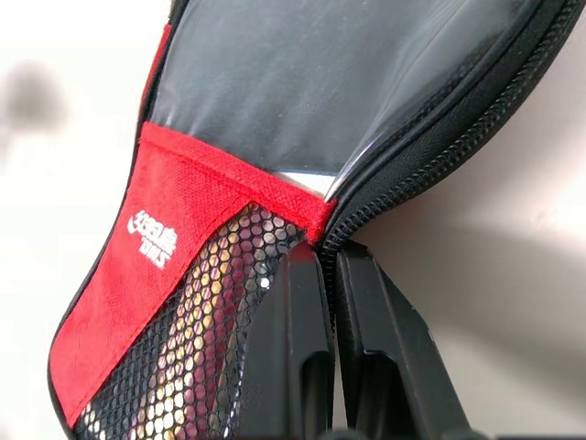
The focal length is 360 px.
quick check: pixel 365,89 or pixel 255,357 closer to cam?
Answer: pixel 255,357
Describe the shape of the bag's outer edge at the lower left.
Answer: It is a rounded corner.
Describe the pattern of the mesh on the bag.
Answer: It is a black net with small, regularly repeating holes.
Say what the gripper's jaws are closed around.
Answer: The bag's zippered edge
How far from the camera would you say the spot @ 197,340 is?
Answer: 11.5 centimeters
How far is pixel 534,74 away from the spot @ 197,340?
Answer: 11.4 centimeters
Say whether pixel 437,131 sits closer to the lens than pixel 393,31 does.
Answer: yes
